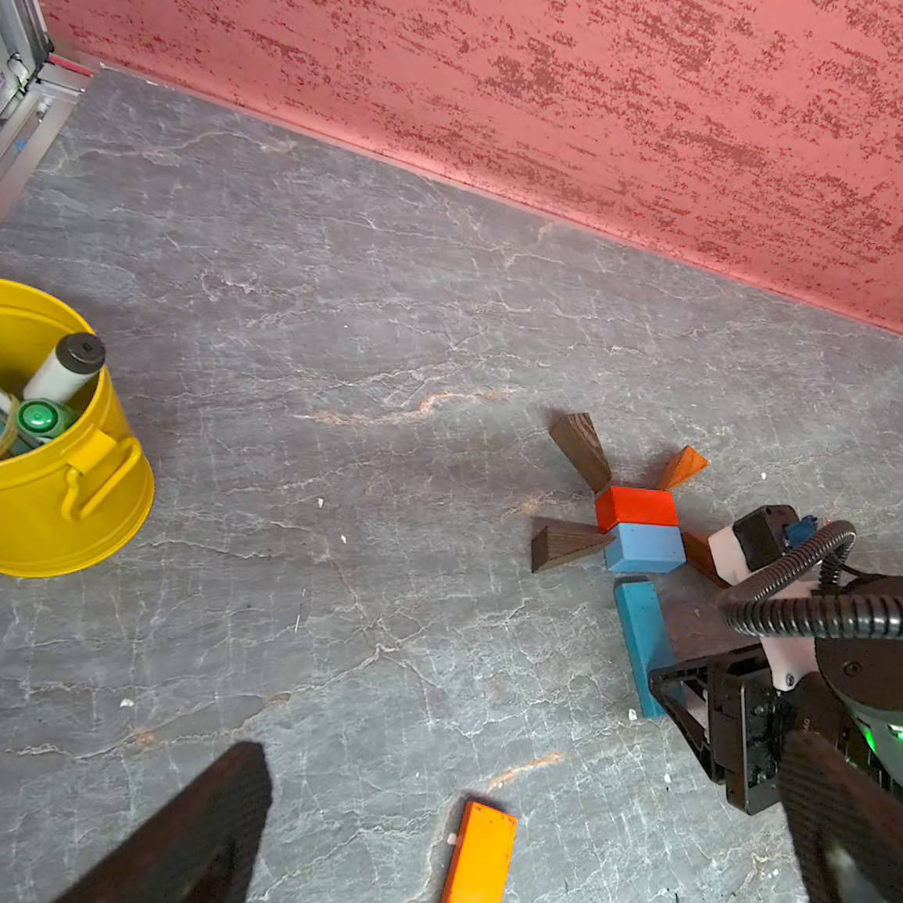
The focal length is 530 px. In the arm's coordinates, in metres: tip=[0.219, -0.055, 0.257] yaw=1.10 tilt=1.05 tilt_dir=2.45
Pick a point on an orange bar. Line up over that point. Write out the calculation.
Orange bar: at (487, 832)
Where the gripper would land: (364, 791)
Offset right in the image ≈ 0.068 m
Offset up in the image ≈ -0.019 m
Image right, in the arm's axes = (cos(yaw), sin(yaw)) = (cos(1.10), sin(1.10)) = (0.454, 0.891)
Image up, in the arm's axes = (-sin(yaw), cos(yaw)) = (-0.891, 0.454)
Move = offset right × image right + offset up × image up = 0.068 × (0.454, 0.891) + (-0.019) × (-0.891, 0.454) = (0.048, 0.052) m
Goal = tip + move = (0.219, -0.055) + (0.048, 0.052) = (0.267, -0.003) m
Distance to move = √(0.048² + 0.052²) = 0.071 m
Lined up already (within 0.02 m)? 0.071 ≥ 0.02, so no
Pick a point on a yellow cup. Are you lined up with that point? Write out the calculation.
Yellow cup: at (39, 513)
Where the gripper would land: (364, 791)
Offset right in the image ≈ -0.166 m
Offset up in the image ≈ 0.099 m
Image right, in the arm's axes = (cos(yaw), sin(yaw)) = (cos(1.10), sin(1.10)) = (0.454, 0.891)
Image up, in the arm's axes = (-sin(yaw), cos(yaw)) = (-0.891, 0.454)
Move = offset right × image right + offset up × image up = -0.166 × (0.454, 0.891) + 0.099 × (-0.891, 0.454) = (-0.164, -0.103) m
Goal = tip + move = (0.219, -0.055) + (-0.164, -0.103) = (0.055, -0.158) m
Distance to move = √((-0.164)² + (-0.103)²) = 0.194 m
Lined up (within 0.02 m)? 0.194 ≥ 0.02, so no
